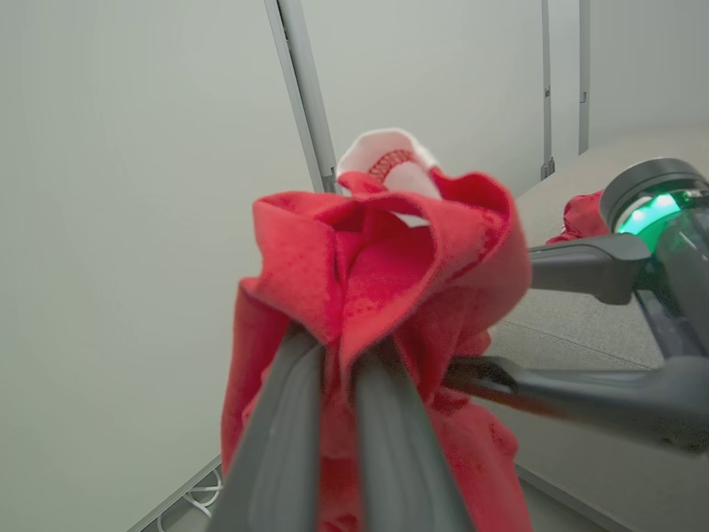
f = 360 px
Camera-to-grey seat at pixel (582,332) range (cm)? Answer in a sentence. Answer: It's 41.2 centimeters away.
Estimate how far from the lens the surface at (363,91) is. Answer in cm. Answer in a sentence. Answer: I'd estimate 78.7 centimeters.
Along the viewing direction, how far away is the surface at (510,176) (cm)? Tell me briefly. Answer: Somewhere near 131.3 centimeters.
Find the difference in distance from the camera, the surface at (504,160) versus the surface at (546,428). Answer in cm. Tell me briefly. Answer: Something like 82.4 centimeters.
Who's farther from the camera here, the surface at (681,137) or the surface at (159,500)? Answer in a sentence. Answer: The surface at (681,137) is farther.
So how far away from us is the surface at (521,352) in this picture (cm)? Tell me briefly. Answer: About 44.9 centimeters from the camera.
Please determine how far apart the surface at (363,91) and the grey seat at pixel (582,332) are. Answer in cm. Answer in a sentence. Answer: My estimate is 64.0 centimeters.
